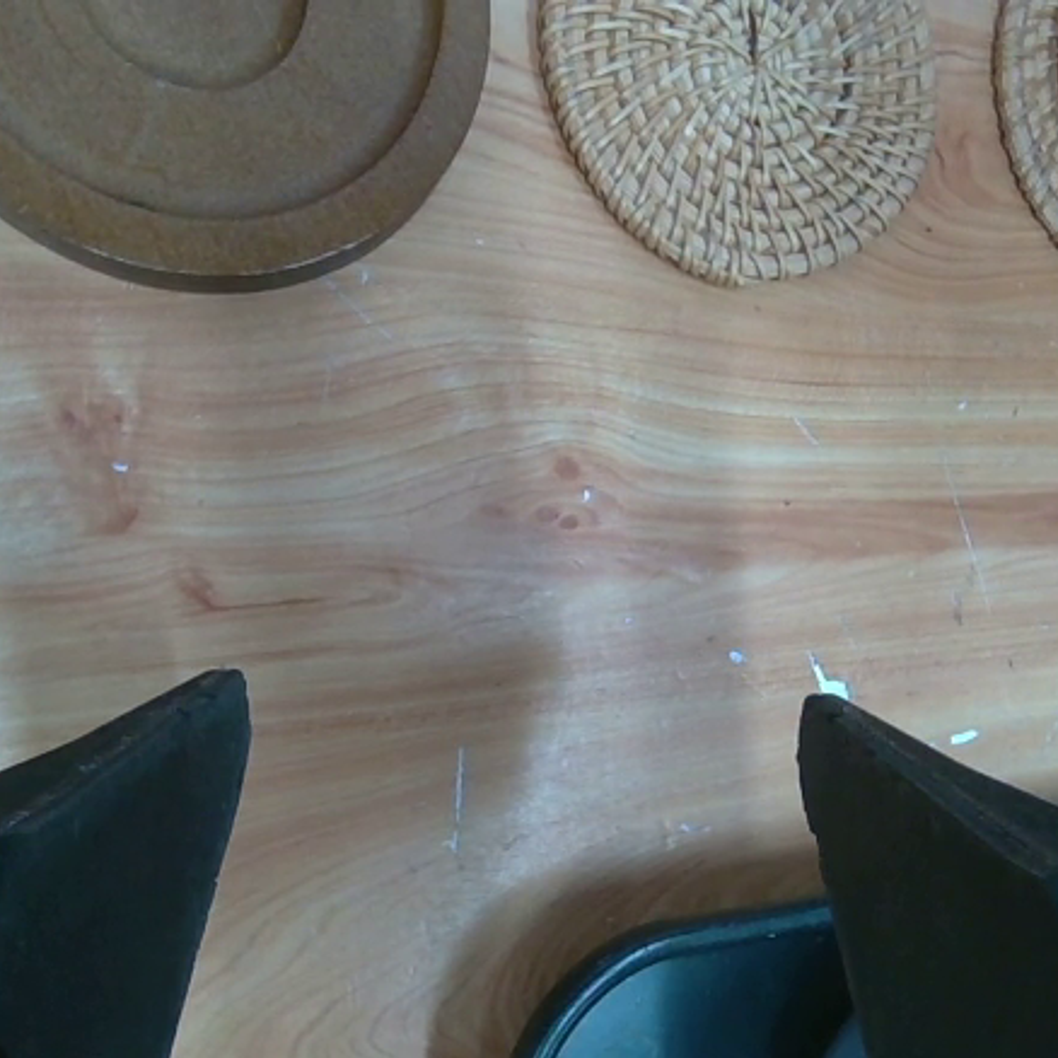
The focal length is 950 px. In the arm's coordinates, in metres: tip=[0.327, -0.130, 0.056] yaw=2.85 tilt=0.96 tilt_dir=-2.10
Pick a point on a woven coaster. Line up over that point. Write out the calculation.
Woven coaster: pixel (754, 134)
Going straight down, the gripper lands at: (449, 687)
Gap right in the image ≈ 0.063 m
Gap up in the image ≈ 0.123 m
Image right, in the arm's axes = (cos(yaw), sin(yaw)) = (cos(2.85), sin(2.85)) = (-0.958, 0.287)
Image up, in the arm's axes = (-sin(yaw), cos(yaw)) = (-0.287, -0.958)
Move = gap right * image right + gap up * image up = 0.063 * (-0.958, 0.287) + 0.123 * (-0.287, -0.958) = (-0.096, -0.100) m
New position = tip + move = (0.327, -0.130) + (-0.096, -0.100) = (0.231, -0.230) m
Length of the move = sqrt((-0.096)^2 + (-0.100)^2) = 0.139 m
Lined up to begin with (within 0.02 m)? 0.139 >= 0.02, so no
